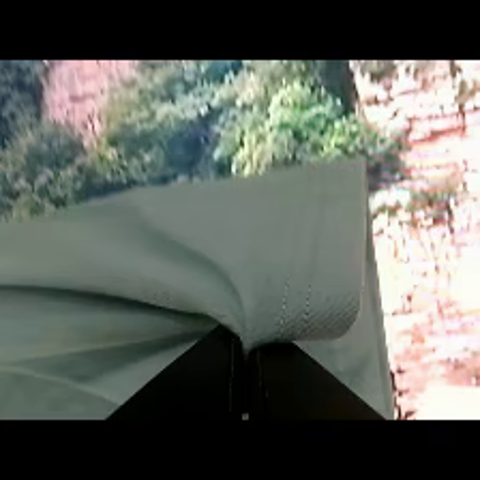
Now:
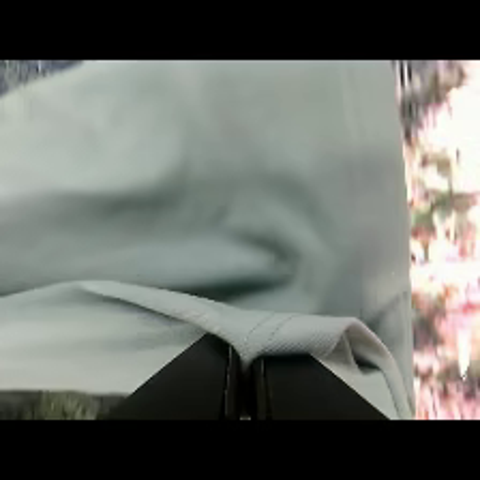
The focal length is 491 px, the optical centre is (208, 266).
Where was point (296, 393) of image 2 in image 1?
on the gripper
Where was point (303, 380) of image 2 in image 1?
on the gripper
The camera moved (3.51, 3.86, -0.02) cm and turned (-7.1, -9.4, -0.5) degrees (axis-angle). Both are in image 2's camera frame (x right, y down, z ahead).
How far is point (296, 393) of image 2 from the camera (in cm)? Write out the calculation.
Match in image 1: it moves with the camera, so can't triangulate
Depth ≈ 11.5 cm
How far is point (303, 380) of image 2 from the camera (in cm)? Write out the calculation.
Match in image 1: it moves with the camera, so can't triangulate
Depth ≈ 12.0 cm
